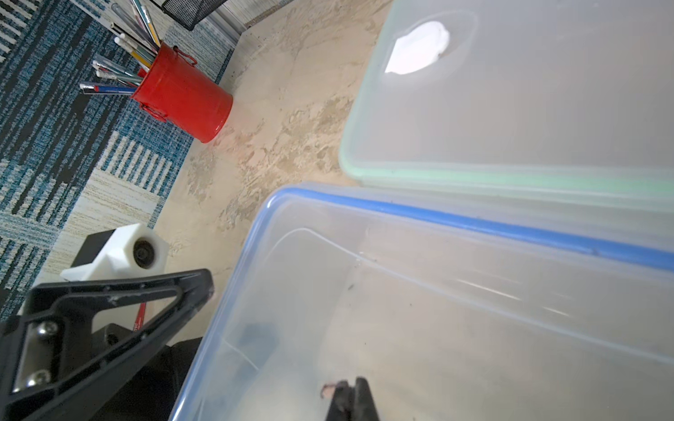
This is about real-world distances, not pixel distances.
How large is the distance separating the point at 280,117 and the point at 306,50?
0.10 meters

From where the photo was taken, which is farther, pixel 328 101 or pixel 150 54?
pixel 150 54

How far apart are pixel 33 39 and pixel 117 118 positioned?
14.0cm

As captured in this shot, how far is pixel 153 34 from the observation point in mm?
478

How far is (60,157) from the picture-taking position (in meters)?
0.55

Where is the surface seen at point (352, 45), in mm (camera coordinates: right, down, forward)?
(20, -183, 376)

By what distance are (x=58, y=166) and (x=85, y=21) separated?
23.8 cm

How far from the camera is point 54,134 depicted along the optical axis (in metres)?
0.54

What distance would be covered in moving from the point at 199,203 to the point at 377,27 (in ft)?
1.11

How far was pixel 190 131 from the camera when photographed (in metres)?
0.54

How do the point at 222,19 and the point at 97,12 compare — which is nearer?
the point at 97,12

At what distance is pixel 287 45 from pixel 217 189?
242 mm

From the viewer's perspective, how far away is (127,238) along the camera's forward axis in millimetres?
170

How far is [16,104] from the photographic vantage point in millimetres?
511

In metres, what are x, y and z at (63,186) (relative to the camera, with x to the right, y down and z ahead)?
(-0.469, -0.037, 0.548)

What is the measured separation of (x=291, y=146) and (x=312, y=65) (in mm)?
123

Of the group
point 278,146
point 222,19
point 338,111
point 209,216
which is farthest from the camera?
point 222,19

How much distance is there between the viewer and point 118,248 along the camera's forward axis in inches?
6.65

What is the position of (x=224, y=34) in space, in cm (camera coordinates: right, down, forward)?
(-24.0, -35.2, 69.2)

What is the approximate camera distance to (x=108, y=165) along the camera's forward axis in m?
0.59

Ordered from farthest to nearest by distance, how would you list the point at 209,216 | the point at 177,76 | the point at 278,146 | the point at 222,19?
the point at 222,19 > the point at 177,76 > the point at 209,216 > the point at 278,146

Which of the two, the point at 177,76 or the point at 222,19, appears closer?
the point at 177,76

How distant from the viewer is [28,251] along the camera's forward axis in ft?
1.72
